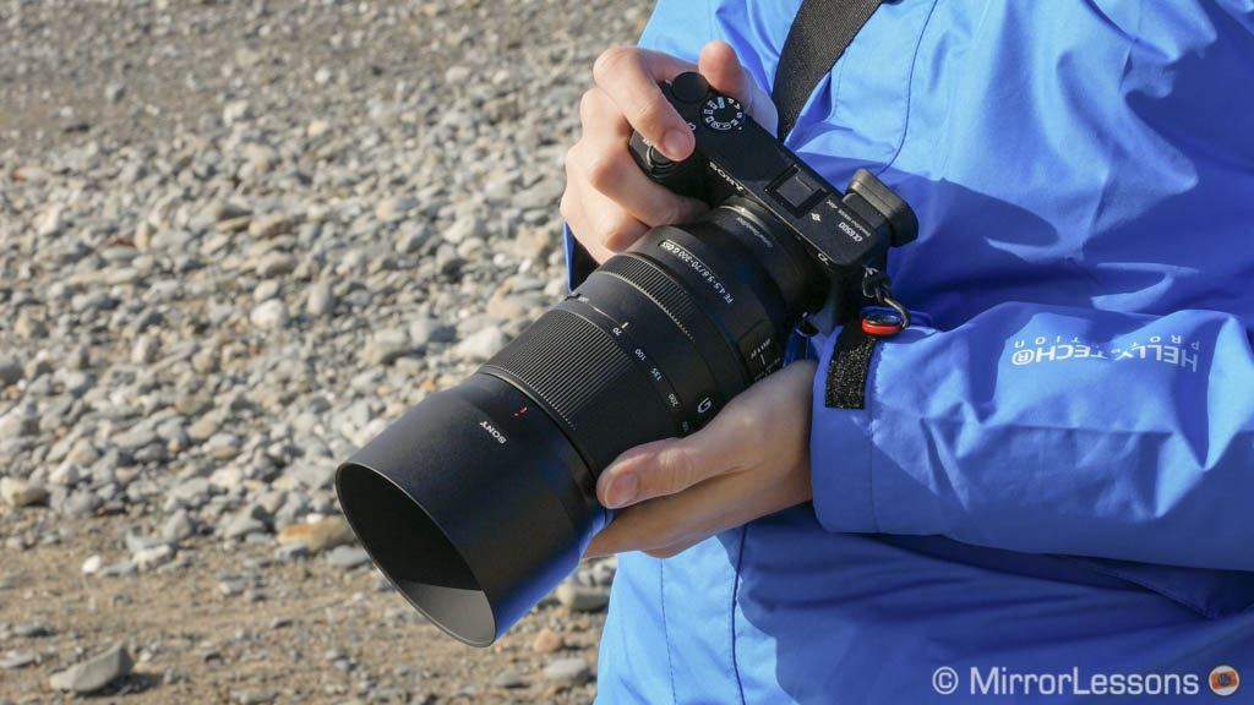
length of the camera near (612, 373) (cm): 26.9
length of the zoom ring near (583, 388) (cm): 7.2
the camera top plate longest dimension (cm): 12.8
